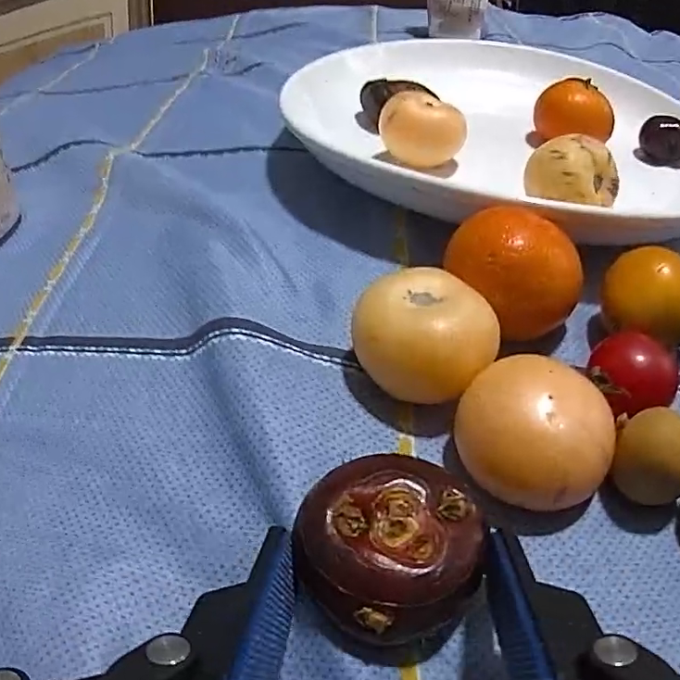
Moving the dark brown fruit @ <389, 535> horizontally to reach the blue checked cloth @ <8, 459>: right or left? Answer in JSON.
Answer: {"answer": "left"}
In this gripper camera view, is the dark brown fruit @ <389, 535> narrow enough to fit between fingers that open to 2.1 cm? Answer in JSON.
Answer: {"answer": false}
